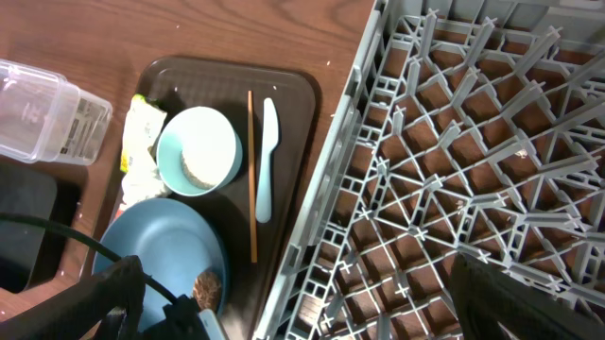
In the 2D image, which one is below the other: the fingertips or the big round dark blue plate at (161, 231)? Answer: The fingertips
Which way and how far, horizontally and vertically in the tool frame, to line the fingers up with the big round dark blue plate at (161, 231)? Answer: Left: 19.9 centimeters, down: 19.2 centimeters
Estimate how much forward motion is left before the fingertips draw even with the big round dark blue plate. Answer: 28.5 centimeters
